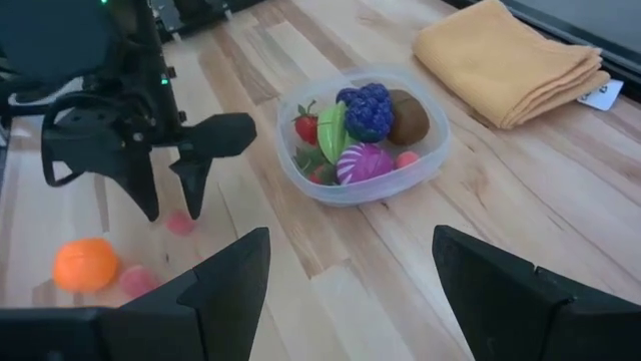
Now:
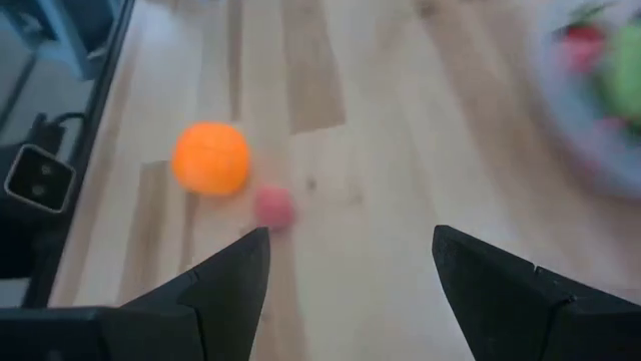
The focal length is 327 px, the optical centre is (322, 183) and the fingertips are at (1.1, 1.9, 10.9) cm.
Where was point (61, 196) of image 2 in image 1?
out of view
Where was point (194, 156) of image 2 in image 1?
[68, 265]
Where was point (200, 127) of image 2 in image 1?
[71, 244]
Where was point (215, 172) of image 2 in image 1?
[87, 272]
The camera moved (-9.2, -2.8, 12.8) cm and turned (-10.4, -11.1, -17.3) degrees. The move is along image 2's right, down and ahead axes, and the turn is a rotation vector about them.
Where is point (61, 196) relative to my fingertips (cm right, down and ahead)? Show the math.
Match in image 1: out of view, so can't triangulate
Depth by eye ≈ 25.0 cm
Right of the camera ≈ -20.2 cm
Down from the camera ≈ 1.0 cm
Offset = (right, down, depth) − fingertips = (-20.2, 1.0, 25.0) − (1.1, 1.9, 10.9) = (-21.3, -0.9, 14.1) cm
Between the fingers? no
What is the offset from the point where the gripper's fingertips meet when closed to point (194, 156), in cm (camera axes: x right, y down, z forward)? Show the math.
Match in image 1: (68, 265)
Lens distortion: small, but there's too little parallax to triangulate reliably
Depth by eye ≈ 21.0 cm
Right of the camera = (x − centre x) × depth ÷ focal length = (194 − 322) × 21.0 ÷ 327 = -8.2 cm
Down from the camera = (y − centre y) × depth ÷ focal length = (156 − 183) × 21.0 ÷ 327 = -1.7 cm
Offset = (right, down, depth) − fingertips = (-8.2, -1.7, 21.0) − (1.1, 1.9, 10.9) = (-9.3, -3.6, 10.1) cm
Between the fingers? no
